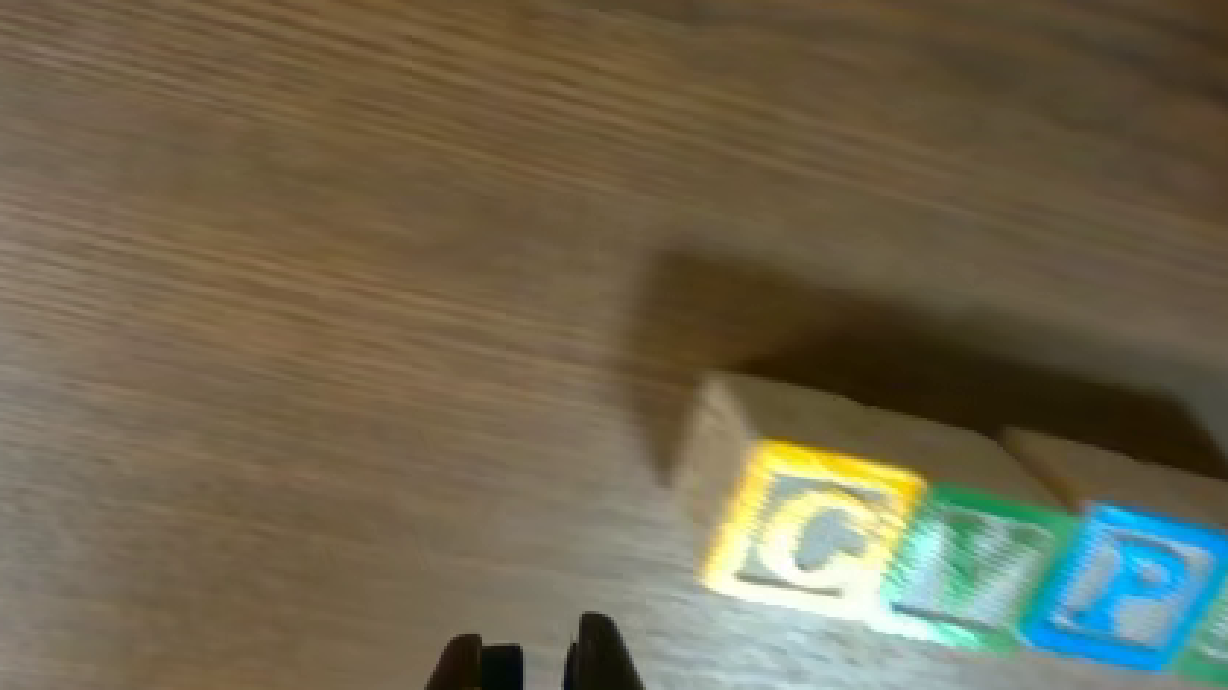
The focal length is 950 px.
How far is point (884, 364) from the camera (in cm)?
18.1
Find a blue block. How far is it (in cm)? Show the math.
Position in the image: (1127, 597)
Opposite edges: (1090, 656), (1172, 520)
Size in the image = √((1172 - 1090)² + (656 - 520)²) = 159 px
Real size ≈ 2.9 cm
Distance = focal length × real size / size in the image = 950 × 2.9 / 159 = 17.3 cm
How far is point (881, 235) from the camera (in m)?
0.172
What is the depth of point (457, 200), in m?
0.166
